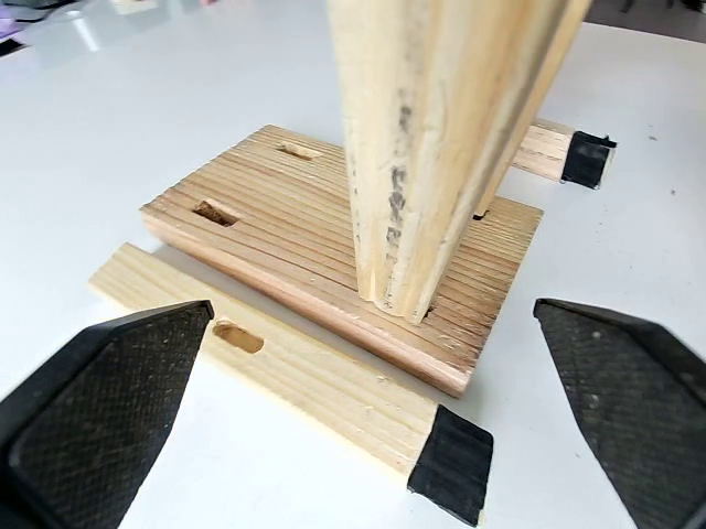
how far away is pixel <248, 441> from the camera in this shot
15.0 centimetres.

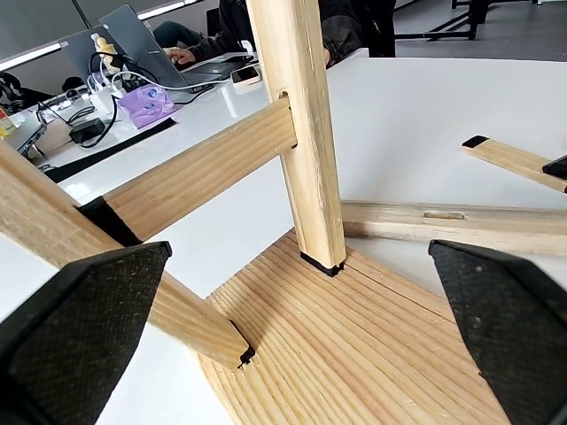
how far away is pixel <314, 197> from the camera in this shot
17.2 centimetres.

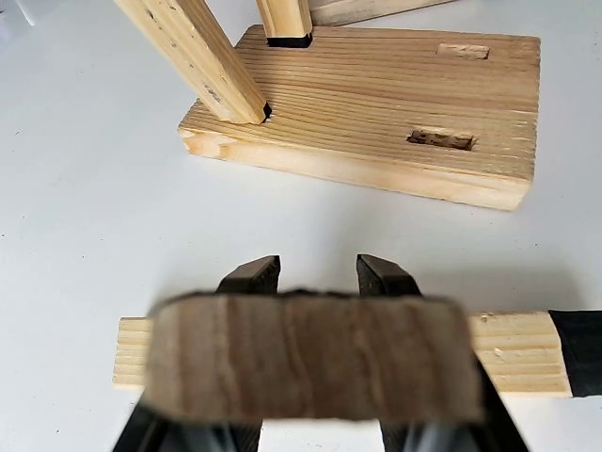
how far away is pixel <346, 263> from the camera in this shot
16.6 centimetres.

